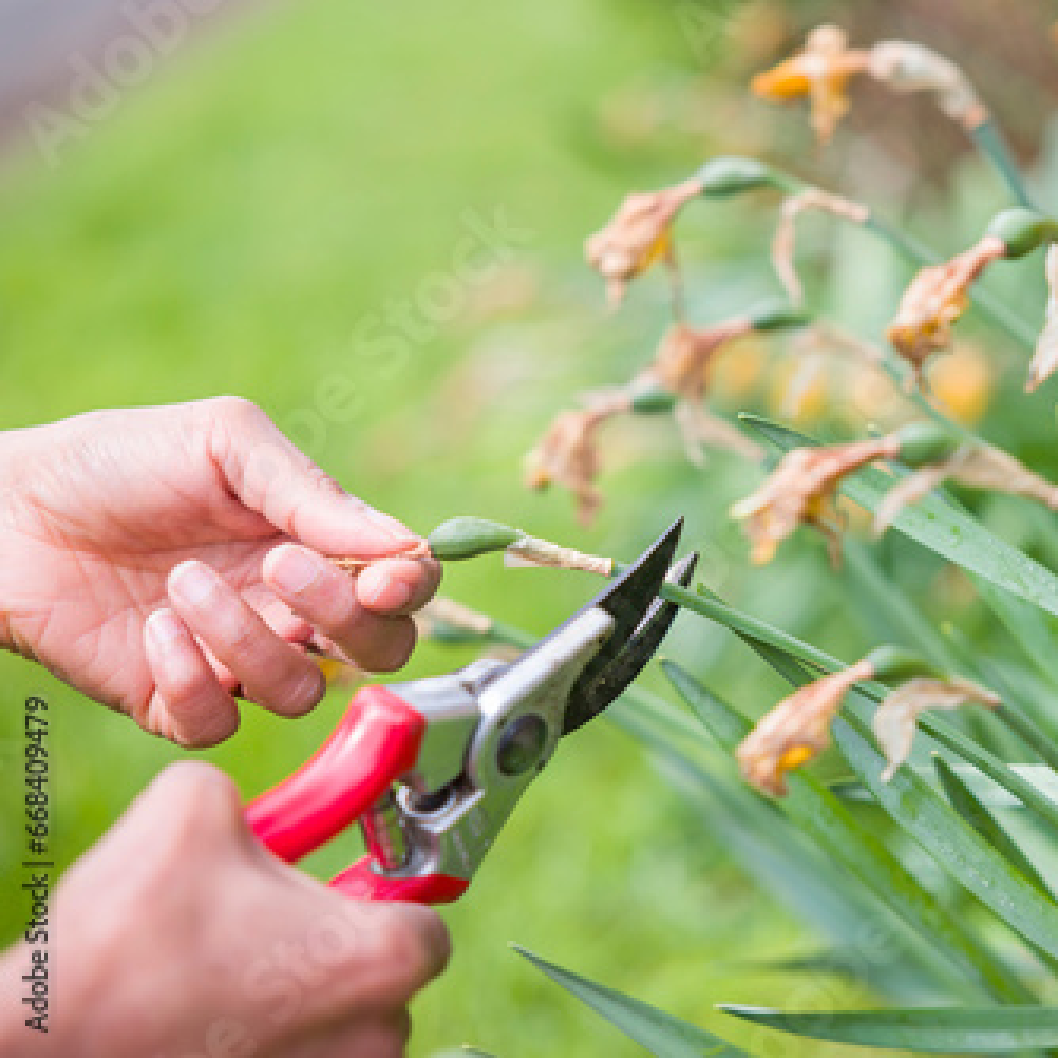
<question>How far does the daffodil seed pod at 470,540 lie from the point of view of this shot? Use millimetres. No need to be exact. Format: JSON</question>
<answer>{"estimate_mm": 622}</answer>
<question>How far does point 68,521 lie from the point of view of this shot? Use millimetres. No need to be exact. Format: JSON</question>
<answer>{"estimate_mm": 715}</answer>
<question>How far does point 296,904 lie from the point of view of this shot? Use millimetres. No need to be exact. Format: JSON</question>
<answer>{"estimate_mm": 548}</answer>
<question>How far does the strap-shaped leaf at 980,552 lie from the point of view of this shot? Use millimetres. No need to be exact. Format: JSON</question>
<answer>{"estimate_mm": 631}</answer>
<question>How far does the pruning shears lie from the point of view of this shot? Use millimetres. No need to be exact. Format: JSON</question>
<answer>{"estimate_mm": 619}</answer>
